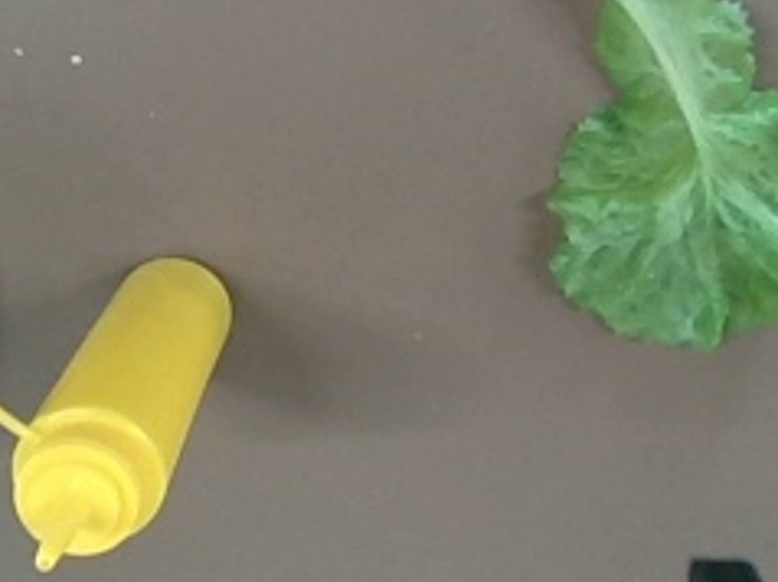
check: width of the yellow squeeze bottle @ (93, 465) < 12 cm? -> yes
